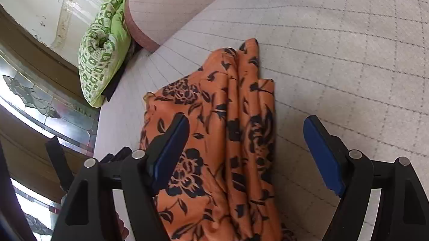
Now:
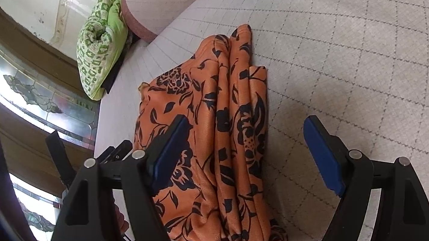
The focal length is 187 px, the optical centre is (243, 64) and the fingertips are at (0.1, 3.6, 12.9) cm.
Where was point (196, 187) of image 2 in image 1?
[206, 195]
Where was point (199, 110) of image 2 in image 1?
[210, 121]
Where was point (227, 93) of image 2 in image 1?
[237, 104]
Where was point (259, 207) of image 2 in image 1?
[271, 211]
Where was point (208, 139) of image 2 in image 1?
[219, 148]
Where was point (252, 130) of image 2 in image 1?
[262, 139]
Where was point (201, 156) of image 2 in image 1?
[213, 165]
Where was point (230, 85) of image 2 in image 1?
[239, 96]
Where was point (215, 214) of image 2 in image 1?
[227, 220]
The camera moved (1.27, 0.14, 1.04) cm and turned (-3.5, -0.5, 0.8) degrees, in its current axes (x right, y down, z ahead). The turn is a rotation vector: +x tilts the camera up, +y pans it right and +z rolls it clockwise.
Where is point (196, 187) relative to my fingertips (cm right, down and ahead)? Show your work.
Match in image 1: (206, 195)
Lens distortion: too large to triangulate
Depth: about 15.8 cm
Right of the camera: about -4.8 cm
Down from the camera: about 12.7 cm
From the fingertips = (right, down, depth) - fingertips = (-4.8, 12.7, 15.8) - (0.1, 3.6, 12.9) = (-4.9, 9.1, 2.9) cm
Would the fingertips close on that exact spot? no
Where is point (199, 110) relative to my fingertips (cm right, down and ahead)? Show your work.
Match in image 1: (210, 121)
Lens distortion: small
Corrected for the turn = (210, 121) rotated by (3.5, 0.5, -0.8) degrees = (213, 109)
Disparity in x = 213 - 199 = 14 px
Pixels from centre = 213 - 243 = -30 px
Depth = (focal length * move right - pixels from centre * move ahead) / disparity = (187 * 1.27 - (-30) * 1.04) / 14 = (237.49 - (-31.2)) / 14 = 268.69 / 14 = 19.2 cm
Right of the camera: about -4.7 cm
Down from the camera: about 4.9 cm
From the fingertips = (right, down, depth) - fingertips = (-4.7, 4.9, 19.2) - (0.1, 3.6, 12.9) = (-4.8, 1.3, 6.3) cm
Would the fingertips close on that exact spot? no
